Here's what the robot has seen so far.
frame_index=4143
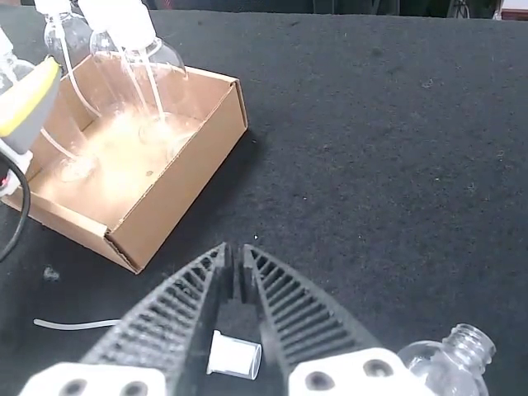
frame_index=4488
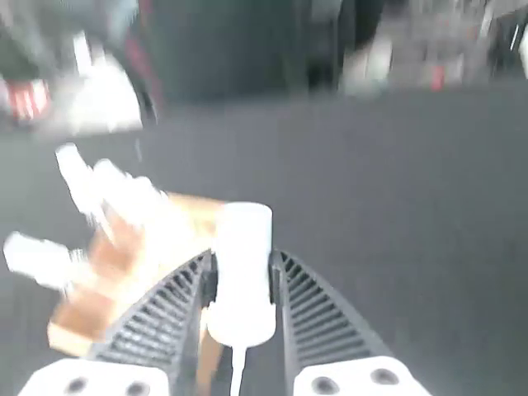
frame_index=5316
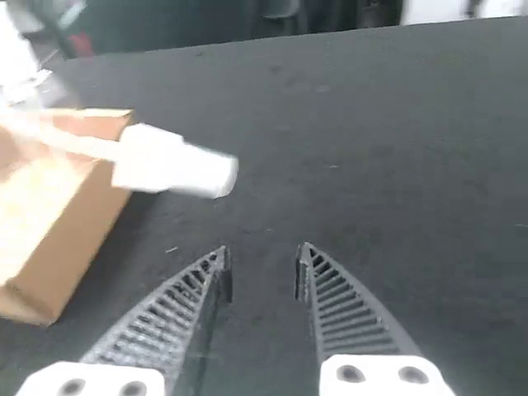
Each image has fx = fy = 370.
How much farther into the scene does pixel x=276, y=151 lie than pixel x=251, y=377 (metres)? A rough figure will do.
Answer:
0.09
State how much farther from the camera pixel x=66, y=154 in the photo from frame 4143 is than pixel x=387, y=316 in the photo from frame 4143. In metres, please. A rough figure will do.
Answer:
0.09
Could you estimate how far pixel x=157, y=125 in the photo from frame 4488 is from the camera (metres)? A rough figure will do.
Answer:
0.53
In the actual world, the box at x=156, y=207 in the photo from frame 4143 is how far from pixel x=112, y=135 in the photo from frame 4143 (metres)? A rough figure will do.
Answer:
0.12
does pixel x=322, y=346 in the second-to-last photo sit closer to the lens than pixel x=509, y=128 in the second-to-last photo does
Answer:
Yes.
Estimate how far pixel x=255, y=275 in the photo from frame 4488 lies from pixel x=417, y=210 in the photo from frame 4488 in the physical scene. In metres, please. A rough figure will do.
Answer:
0.27
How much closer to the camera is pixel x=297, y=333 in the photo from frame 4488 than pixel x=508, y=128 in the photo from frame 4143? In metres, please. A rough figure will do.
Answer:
0.17
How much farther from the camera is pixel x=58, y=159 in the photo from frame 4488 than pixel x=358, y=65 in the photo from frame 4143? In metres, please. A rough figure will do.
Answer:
0.24
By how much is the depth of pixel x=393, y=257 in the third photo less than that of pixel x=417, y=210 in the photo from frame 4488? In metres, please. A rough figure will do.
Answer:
0.13
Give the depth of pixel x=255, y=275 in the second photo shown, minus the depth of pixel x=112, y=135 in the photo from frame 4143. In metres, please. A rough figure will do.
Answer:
-0.19
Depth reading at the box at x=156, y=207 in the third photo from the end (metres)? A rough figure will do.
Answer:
0.23
